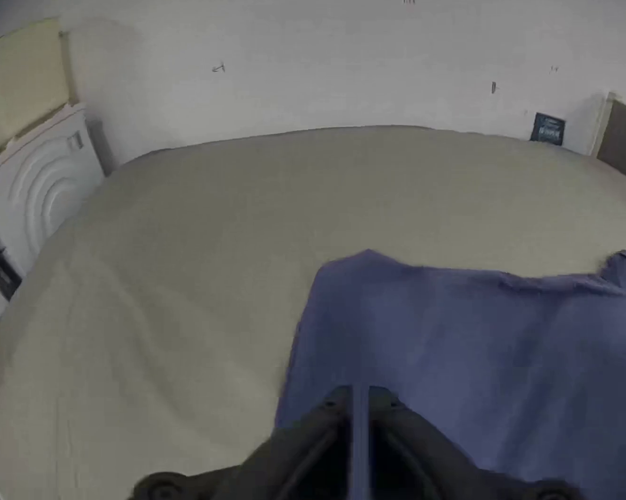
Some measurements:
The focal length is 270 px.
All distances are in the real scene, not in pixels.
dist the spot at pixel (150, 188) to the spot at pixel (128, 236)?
0.224 metres.
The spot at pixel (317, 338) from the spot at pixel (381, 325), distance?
0.061 metres.
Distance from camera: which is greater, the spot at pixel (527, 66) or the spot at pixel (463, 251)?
The spot at pixel (527, 66).
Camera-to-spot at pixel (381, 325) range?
0.235 metres.
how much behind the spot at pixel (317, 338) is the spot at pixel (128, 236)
0.209 metres.
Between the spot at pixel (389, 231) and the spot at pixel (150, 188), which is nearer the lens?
The spot at pixel (389, 231).
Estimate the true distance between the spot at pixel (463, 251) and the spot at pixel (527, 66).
0.960 metres.
